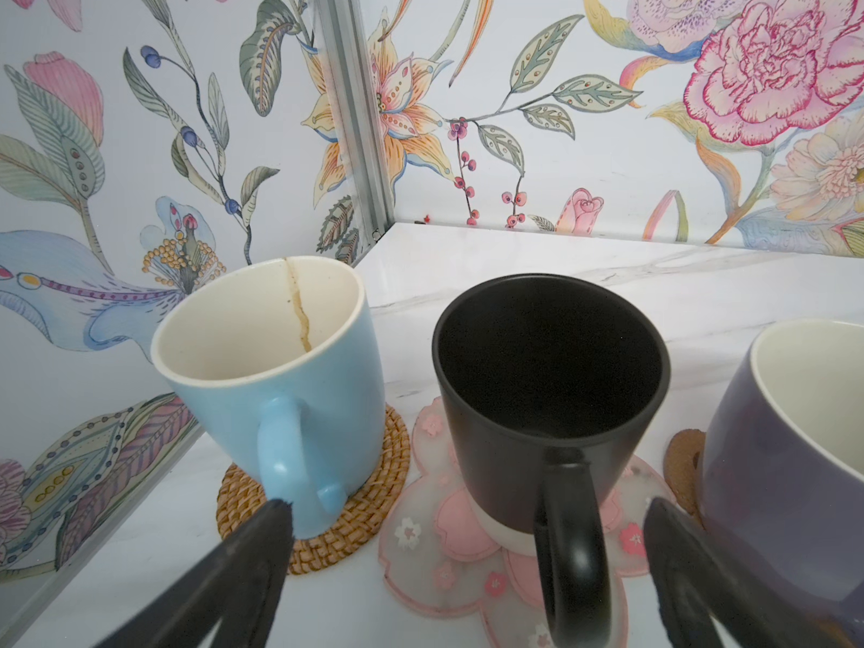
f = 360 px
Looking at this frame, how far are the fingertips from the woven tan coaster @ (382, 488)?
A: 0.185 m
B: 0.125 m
B
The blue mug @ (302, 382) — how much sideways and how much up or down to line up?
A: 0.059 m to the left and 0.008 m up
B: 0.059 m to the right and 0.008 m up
A
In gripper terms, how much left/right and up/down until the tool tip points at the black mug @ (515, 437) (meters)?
0.015 m to the right and 0.013 m up
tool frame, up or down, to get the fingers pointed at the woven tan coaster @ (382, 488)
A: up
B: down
B
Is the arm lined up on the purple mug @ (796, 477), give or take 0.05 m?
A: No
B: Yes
A
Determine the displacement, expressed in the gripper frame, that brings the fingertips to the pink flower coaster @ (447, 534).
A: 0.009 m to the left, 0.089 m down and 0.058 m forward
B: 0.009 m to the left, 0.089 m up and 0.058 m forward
A
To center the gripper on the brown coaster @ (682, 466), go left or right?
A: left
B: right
B
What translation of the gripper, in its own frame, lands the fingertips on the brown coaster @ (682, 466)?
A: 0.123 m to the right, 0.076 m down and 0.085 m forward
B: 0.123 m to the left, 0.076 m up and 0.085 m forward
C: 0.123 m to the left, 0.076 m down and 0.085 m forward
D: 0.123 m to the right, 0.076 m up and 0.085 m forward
A
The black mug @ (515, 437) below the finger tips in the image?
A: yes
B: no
B
